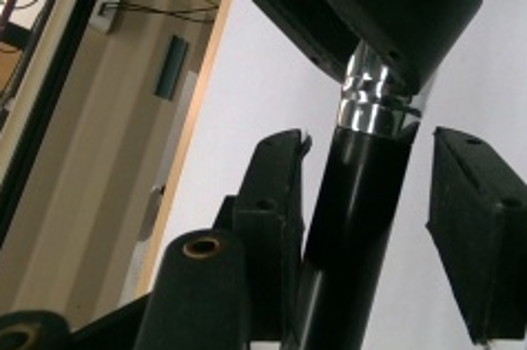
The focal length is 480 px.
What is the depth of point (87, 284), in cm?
133.5
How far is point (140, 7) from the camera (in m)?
1.49
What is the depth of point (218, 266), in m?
0.07
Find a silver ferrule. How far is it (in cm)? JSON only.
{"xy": [379, 109], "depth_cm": 9.6}
